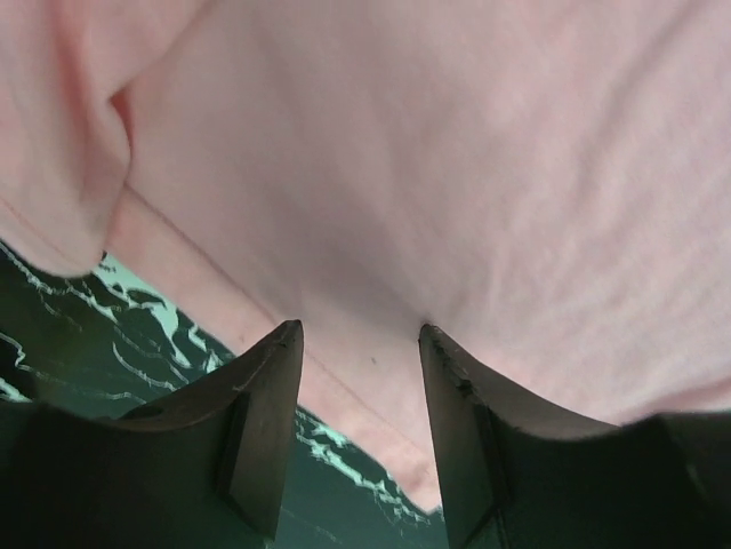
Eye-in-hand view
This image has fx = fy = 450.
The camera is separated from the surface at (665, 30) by 9.3 cm.
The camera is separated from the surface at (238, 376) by 9.5 cm.
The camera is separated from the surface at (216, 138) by 12.4 cm.
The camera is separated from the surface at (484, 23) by 9.7 cm.
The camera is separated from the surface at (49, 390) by 21.5 cm.
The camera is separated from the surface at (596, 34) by 9.5 cm.
